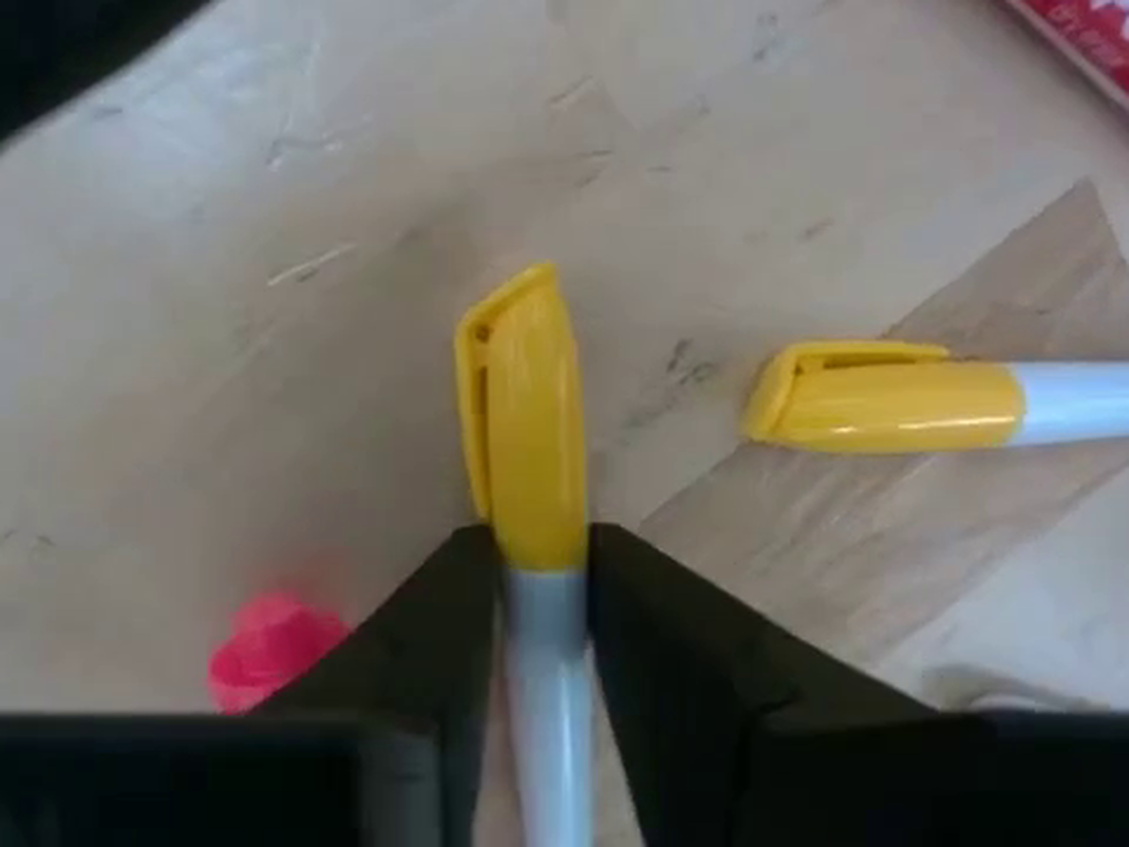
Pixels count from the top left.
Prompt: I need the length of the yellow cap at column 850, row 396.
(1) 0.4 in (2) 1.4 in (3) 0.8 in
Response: (2) 1.4 in

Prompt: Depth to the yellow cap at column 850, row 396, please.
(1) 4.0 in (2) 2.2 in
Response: (1) 4.0 in

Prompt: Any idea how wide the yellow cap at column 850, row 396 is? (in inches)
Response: 0.6 in

